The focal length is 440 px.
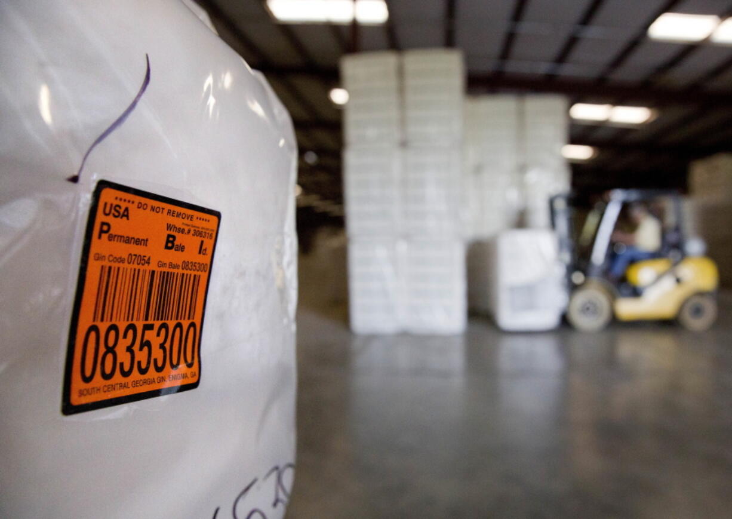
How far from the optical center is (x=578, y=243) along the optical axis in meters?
6.91

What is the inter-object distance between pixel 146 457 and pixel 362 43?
8106 mm

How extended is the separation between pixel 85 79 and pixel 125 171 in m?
0.12

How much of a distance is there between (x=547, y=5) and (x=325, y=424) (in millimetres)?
6572

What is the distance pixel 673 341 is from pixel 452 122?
3.35m

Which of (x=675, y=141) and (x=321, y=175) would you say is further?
(x=321, y=175)

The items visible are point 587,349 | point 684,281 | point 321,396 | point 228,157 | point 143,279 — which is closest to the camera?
point 143,279

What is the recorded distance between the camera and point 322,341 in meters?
4.72

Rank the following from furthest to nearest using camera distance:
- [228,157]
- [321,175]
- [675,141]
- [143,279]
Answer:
[321,175]
[675,141]
[228,157]
[143,279]

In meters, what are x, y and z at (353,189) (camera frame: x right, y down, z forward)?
(-0.14, -0.81, 5.02)

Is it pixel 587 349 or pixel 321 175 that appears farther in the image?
pixel 321 175

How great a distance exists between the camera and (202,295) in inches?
30.1

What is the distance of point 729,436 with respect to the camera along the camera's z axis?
227 centimetres

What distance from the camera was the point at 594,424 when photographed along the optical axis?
2.42 meters

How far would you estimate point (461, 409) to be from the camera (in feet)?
8.73

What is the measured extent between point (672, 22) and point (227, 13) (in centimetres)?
677

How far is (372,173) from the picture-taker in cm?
498

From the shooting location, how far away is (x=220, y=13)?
6.84 meters

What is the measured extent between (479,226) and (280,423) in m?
5.78

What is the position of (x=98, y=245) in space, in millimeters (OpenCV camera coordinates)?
(-342, -18, 560)

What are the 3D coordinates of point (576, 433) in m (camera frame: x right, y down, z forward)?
(1.11, 0.92, 2.30)

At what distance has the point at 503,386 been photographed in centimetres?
314
